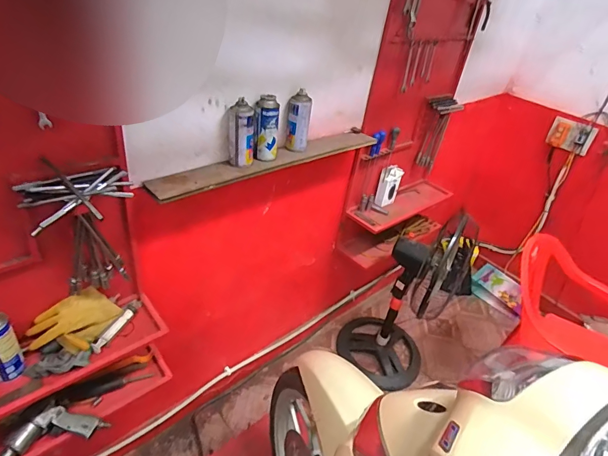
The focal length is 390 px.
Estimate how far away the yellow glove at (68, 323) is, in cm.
94.1
